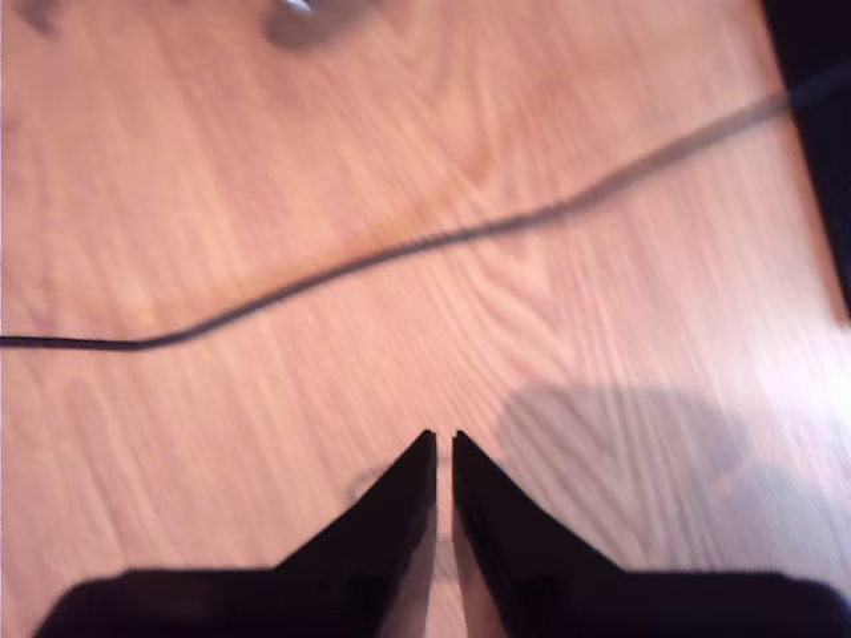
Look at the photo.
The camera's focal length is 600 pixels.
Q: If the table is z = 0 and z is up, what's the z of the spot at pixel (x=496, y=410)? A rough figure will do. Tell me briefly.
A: Measured up from the table, the spot at pixel (x=496, y=410) is at 0 cm.
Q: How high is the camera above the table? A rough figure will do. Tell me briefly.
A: The lens's height over the table is 25 cm.
